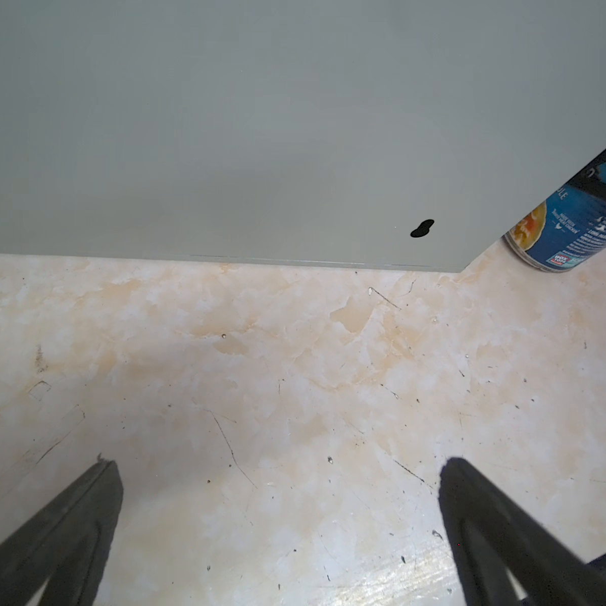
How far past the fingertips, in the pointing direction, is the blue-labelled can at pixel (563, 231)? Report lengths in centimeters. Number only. 23.0
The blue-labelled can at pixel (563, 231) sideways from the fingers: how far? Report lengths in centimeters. 26.3 to the right
